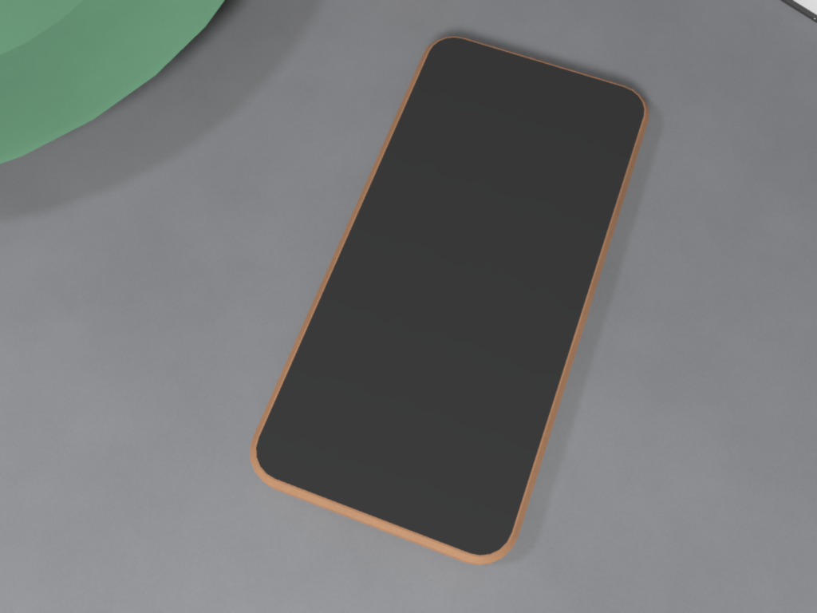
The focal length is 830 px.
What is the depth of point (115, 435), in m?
0.232
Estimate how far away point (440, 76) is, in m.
0.266
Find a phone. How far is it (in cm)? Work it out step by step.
Position in the image: (455, 302)
Endpoints: (333, 257), (580, 335)
Size in pixels = √((580 - 333)² + (335 - 257)²) = 259 px
Actual size ≈ 7.5 cm
Depth = focal length · actual size / size in pixels = 830 · 7.5 / 259 = 24.0 cm
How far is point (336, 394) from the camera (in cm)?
22.8
